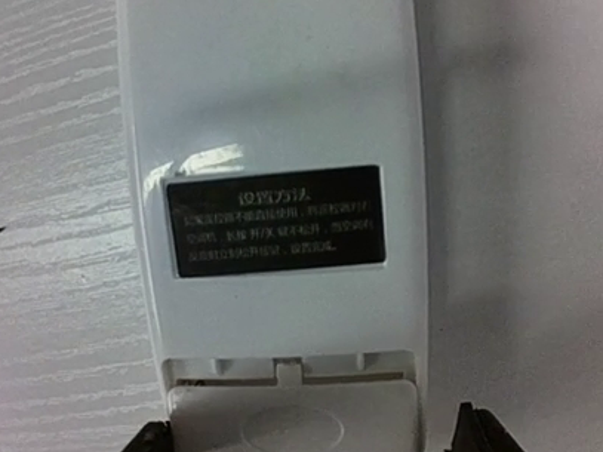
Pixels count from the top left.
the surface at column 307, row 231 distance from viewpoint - 8.7 centimeters.
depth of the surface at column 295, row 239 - 8.8 centimeters.
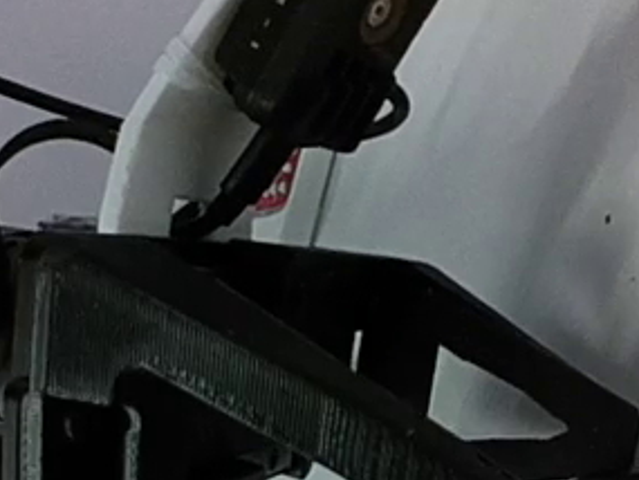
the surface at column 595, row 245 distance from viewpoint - 20.8 centimeters.
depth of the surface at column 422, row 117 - 31.2 centimeters.
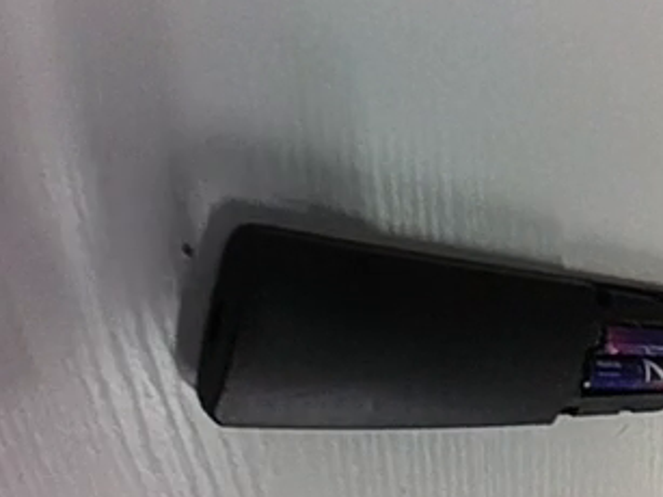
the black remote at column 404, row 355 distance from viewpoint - 15.3 centimeters.
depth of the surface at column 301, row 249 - 13.8 centimeters.
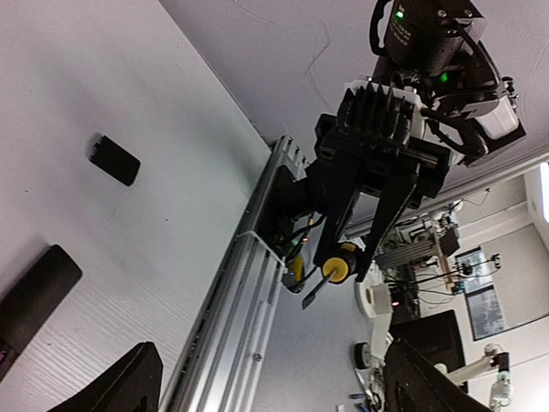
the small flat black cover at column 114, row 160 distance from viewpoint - 31.1 centimeters.
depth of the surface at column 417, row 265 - 308.8 centimeters.
